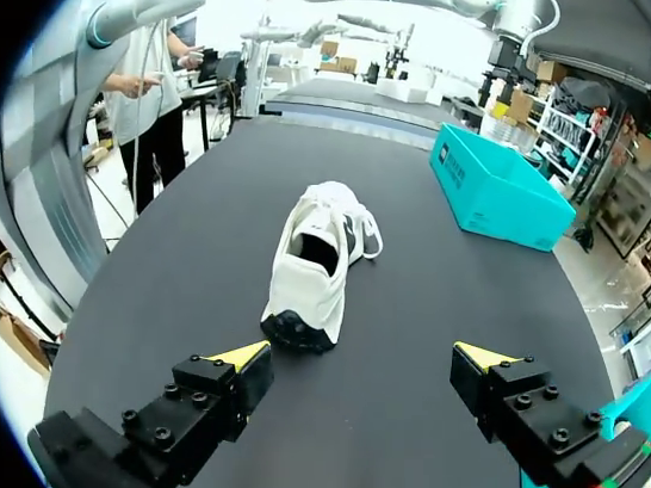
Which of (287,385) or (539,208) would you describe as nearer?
(287,385)

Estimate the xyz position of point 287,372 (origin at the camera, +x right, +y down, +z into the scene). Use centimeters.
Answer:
(-4.5, 13.8, 24.5)

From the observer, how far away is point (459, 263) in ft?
1.298

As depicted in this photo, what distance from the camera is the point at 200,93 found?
56.01 inches

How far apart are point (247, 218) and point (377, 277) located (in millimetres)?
244

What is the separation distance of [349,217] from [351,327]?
142mm

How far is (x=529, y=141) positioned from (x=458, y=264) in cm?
285.0

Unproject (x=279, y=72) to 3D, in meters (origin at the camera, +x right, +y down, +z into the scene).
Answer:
(-0.875, -2.844, 3.427)

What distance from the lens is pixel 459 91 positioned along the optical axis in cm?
310.7

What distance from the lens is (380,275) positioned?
1.184 feet

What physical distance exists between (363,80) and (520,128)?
8.310 ft

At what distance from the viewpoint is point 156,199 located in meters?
0.451

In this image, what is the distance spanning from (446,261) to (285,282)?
301 millimetres

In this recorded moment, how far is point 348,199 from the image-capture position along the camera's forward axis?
344 mm

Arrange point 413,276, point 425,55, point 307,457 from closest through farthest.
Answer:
point 307,457, point 413,276, point 425,55

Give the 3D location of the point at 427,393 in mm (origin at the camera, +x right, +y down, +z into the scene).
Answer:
(111, 171, 232)

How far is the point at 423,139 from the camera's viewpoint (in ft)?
3.624

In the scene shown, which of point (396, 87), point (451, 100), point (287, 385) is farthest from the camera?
point (451, 100)

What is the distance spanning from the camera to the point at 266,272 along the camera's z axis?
1.135 ft

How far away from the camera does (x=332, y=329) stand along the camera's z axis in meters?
0.270

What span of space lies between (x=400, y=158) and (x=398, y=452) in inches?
28.68

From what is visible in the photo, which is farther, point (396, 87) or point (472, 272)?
point (396, 87)
